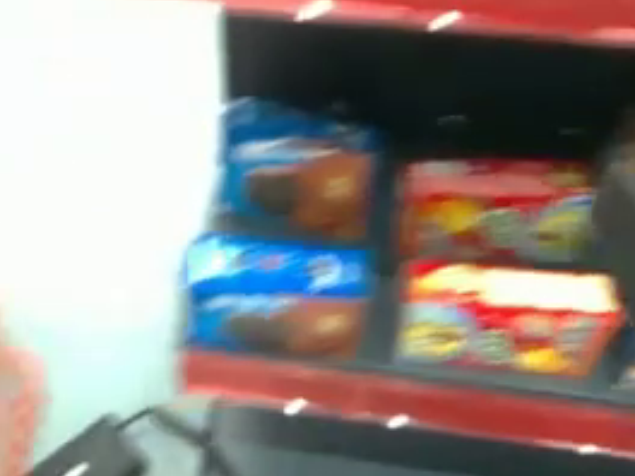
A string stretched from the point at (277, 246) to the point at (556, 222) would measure 8.6 inches.
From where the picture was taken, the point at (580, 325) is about 23.7 inches away.
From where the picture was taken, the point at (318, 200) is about 26.0 inches away.
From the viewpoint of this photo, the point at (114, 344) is 44.2 inches away.
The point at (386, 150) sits 26.3 inches from the camera.
